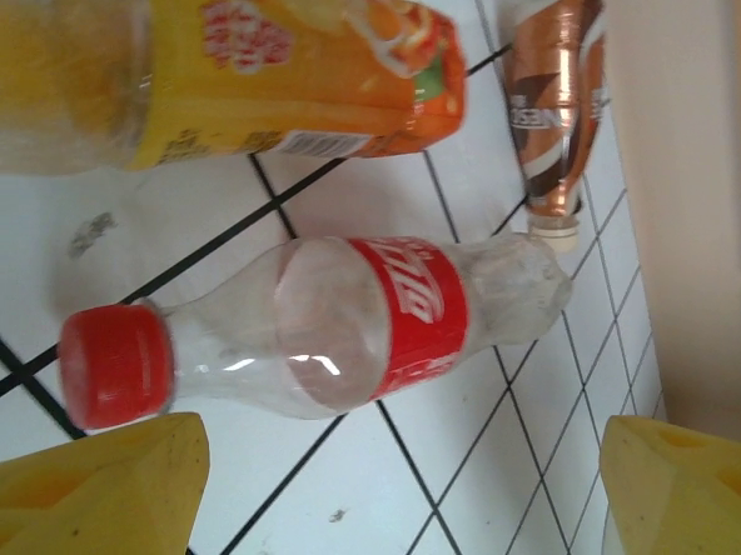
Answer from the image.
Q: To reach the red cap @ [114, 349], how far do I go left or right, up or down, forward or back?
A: left: 2.6 inches, up: 0.1 inches, forward: 0.9 inches
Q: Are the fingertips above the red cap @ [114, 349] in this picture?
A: no
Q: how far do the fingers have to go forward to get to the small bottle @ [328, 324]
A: 2.3 inches
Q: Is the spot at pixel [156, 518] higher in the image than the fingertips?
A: no
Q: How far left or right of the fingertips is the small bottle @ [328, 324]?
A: left: 0.9 inches
